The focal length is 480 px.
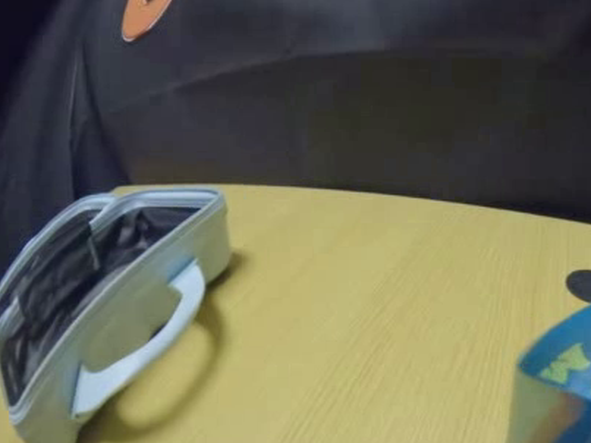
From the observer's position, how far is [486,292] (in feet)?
1.205

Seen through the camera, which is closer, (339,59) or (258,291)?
(258,291)

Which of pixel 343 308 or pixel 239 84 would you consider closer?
pixel 343 308

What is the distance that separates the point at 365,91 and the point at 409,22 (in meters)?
0.117

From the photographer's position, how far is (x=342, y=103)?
2.104 ft

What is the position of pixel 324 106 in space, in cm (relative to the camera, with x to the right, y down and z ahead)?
(2.7, -17.8, 65.8)

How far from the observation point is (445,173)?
1.986 feet

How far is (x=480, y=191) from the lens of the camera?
0.589m

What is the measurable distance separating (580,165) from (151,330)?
0.503 m

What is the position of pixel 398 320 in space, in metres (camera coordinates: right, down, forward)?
(0.077, 0.084, 0.350)

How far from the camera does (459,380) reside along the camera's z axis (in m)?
0.275

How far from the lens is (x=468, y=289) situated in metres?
0.374

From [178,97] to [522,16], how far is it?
51.0 cm

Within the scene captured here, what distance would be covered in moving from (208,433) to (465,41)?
51.8 cm

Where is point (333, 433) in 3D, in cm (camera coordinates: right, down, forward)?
(1.6, 13.5, 25.5)

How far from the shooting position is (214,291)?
43.3cm

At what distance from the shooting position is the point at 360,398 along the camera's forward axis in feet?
0.914

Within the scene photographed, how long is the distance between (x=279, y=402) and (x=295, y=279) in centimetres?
16.3

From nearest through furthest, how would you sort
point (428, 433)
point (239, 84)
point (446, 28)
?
1. point (428, 433)
2. point (446, 28)
3. point (239, 84)

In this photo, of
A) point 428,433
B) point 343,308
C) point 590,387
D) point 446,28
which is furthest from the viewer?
point 446,28

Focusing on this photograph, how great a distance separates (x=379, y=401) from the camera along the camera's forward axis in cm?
27.2

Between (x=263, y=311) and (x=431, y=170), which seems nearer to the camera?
(x=263, y=311)

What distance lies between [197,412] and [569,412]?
0.898 feet
